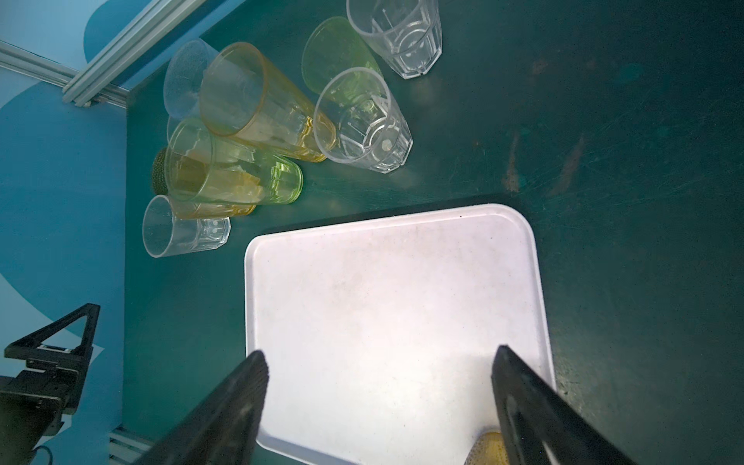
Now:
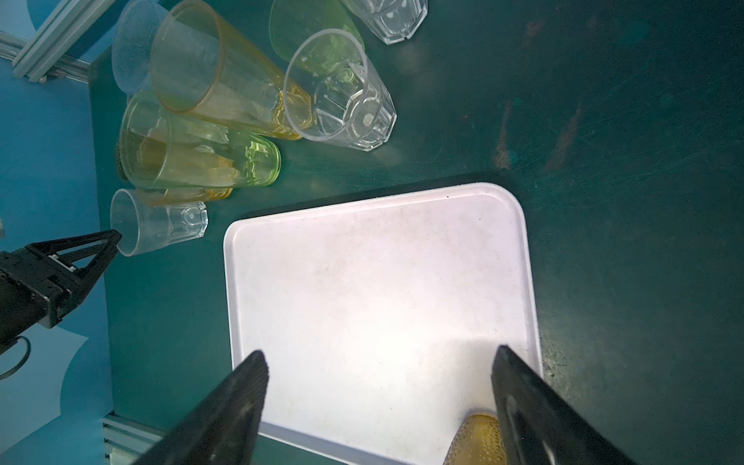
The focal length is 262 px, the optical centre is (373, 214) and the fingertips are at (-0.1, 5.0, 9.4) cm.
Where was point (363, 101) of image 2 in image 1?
[382, 128]
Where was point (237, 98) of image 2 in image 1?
[269, 123]
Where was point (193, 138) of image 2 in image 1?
[231, 158]
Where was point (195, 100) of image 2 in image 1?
[236, 126]
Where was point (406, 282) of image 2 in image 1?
[420, 298]
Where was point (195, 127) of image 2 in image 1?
[231, 148]
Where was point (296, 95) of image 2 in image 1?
[321, 122]
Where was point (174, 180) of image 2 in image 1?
[210, 196]
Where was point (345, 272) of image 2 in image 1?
[361, 286]
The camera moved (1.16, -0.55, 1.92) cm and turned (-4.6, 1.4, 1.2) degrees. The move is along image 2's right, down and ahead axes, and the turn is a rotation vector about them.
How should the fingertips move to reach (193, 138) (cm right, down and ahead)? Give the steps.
Match in image 1: (231, 158)
Lens distortion: small
With the camera's turn undone = (231, 158) rotated by (4.6, -1.4, -1.2) degrees = (218, 138)
Disparity in x = 218 − 193 = 25 px
Pixels from centre = 218 − 373 = -155 px
Depth = (focal length × move right − pixels from centre × move ahead) ÷ disparity = (262 × 1.16 − (-155) × 1.92) ÷ 25 = (303.92 − (-297.6)) ÷ 25 = 601.52 ÷ 25 = 24.1 cm
Right of the camera ≈ -16.7 cm
Down from the camera ≈ -6.5 cm
Offset = (right, down, depth) − fingertips = (-16.7, -6.5, 24.1) − (-0.1, 5.0, 9.4) = (-16.6, -11.5, 14.7) cm
Would closing now pinch that exact spot? no
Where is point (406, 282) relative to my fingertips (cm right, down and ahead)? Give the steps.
Match in image 1: (420, 298)
Lens distortion: small
With the camera's turn undone = (420, 298) rotated by (4.6, -1.4, -1.2) degrees = (414, 274)
Disparity in x = 414 − 406 = 8 px, too small to triangulate
Depth ≈ 27.3 cm
Right of the camera ≈ 3.4 cm
Down from the camera ≈ 6.7 cm
Offset = (right, down, depth) − fingertips = (3.4, 6.7, 27.3) − (-0.1, 5.0, 9.4) = (3.5, 1.7, 17.9) cm
Would closing now pinch that exact spot? no
